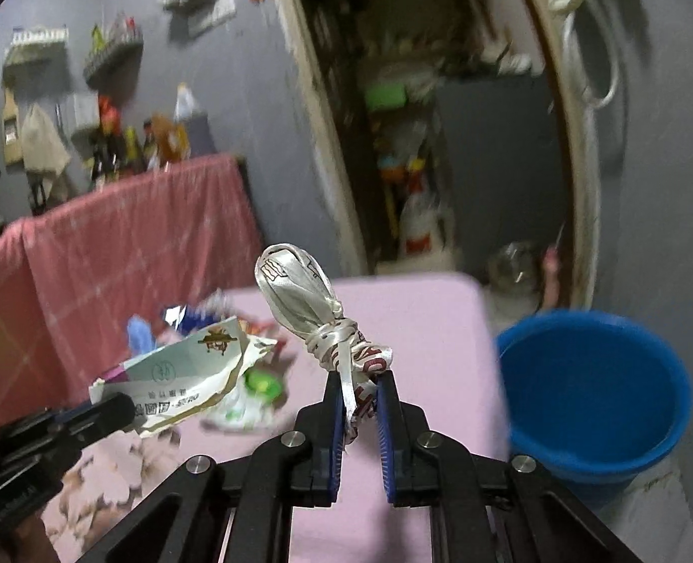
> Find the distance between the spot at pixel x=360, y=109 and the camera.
Approximately 1488 mm.
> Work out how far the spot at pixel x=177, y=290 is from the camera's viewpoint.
Approximately 520 mm.
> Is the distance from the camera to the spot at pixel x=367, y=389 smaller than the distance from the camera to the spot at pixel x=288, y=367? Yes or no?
Yes.
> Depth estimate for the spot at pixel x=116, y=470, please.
Approximately 202 mm.
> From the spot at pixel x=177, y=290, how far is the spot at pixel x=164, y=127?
Approximately 513 mm.
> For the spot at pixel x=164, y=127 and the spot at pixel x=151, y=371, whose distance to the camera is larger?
The spot at pixel x=164, y=127.
